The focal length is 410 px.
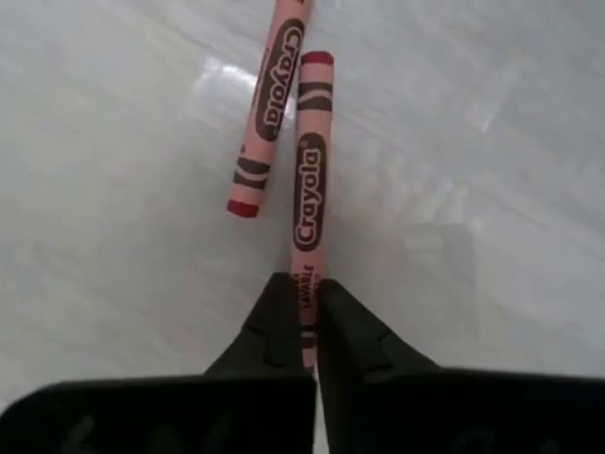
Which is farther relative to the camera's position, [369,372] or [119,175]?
[119,175]

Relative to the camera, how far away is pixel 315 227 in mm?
97

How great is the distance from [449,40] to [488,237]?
4.6 cm

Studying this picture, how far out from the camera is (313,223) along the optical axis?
97mm

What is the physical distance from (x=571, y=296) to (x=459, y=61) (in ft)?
0.198

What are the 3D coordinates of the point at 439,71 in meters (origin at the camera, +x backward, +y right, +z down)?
(-0.094, 0.031, -0.035)

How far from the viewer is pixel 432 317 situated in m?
0.099

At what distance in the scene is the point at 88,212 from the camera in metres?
0.094

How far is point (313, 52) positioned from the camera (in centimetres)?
9.4

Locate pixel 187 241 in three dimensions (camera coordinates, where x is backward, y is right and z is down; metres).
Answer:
(-0.096, -0.028, 0.003)

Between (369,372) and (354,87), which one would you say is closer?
(369,372)

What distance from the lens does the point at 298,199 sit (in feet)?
0.318

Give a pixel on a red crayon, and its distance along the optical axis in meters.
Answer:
(306, 189), 0.096 meters

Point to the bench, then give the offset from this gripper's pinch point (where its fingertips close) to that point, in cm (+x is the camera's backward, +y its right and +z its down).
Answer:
(49, 189), offset (1.6, -6.2, -2.8)

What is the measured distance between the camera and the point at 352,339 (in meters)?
0.071

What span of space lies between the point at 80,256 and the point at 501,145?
0.338 feet

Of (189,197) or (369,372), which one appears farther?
(189,197)

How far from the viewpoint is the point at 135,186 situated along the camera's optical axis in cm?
9.4

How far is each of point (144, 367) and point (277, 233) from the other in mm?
48
